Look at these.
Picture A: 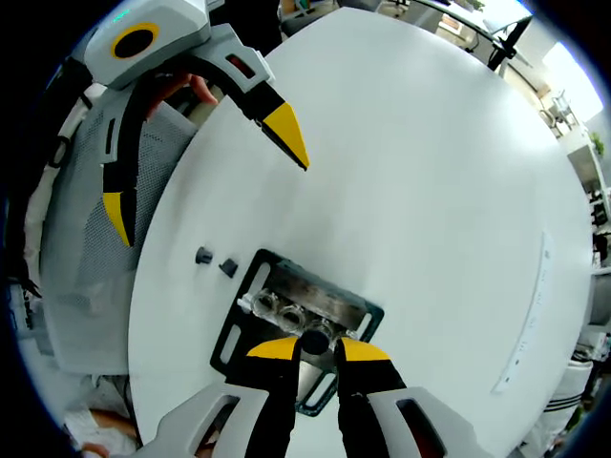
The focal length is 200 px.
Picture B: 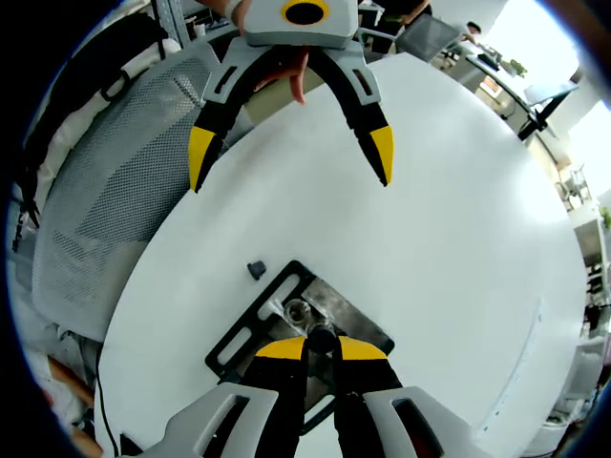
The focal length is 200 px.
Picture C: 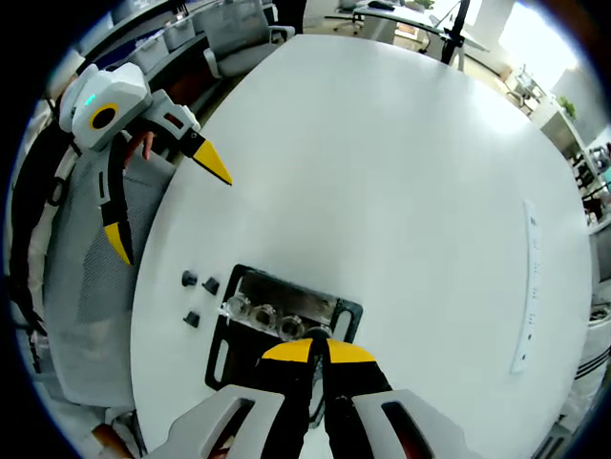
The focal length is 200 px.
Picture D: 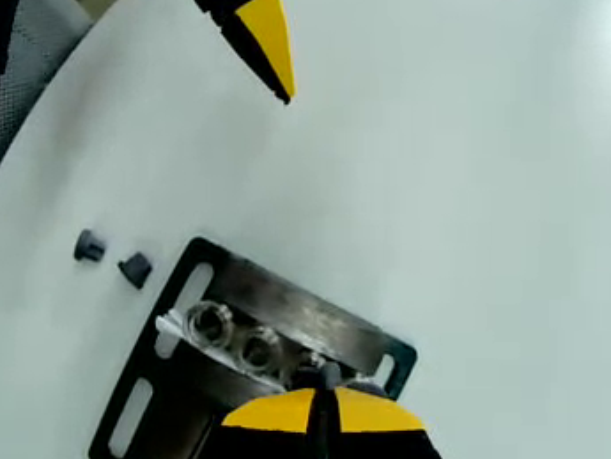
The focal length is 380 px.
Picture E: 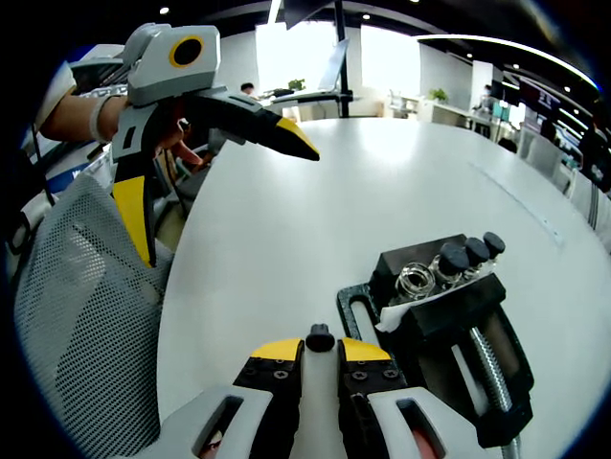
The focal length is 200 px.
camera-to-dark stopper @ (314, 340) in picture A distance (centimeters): 11.7
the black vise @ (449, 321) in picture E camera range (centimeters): 8.1
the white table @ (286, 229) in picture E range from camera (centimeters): 21.6
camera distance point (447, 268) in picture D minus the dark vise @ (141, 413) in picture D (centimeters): 3.1
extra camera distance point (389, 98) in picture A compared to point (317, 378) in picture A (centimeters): 5.3
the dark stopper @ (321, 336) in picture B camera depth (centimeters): 11.7
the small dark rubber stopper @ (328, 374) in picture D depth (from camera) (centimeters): 12.9
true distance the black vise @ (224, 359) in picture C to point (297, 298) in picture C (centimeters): 12.3
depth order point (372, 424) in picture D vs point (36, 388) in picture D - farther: point (36, 388) in picture D
